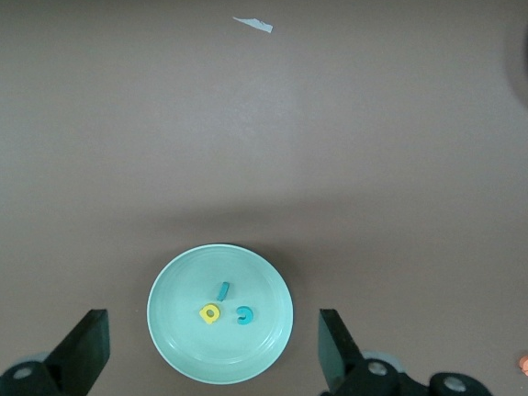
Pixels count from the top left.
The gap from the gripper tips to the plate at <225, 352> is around 38.5cm.
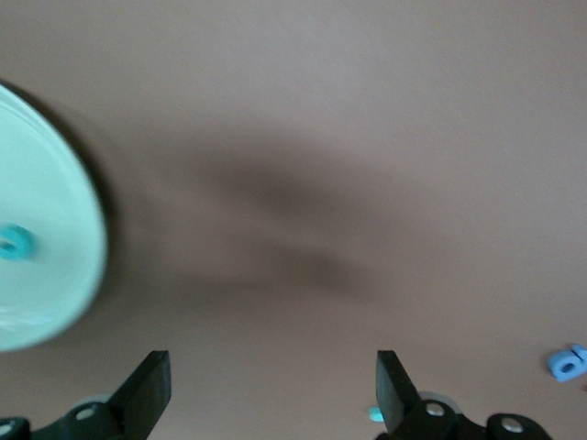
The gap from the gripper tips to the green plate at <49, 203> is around 19.1cm.
